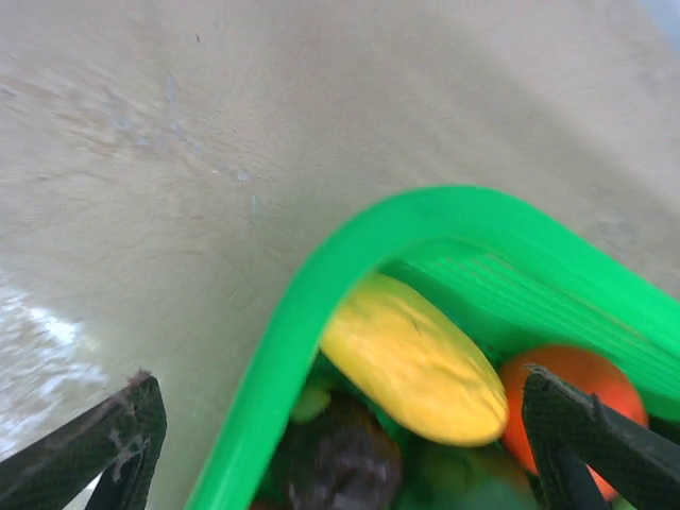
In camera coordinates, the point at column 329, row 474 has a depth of 17 cm.
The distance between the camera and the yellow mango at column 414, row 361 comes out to 18 cm.
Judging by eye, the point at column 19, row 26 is 17 cm from the camera.
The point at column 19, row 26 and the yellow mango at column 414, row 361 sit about 21 cm from each other.
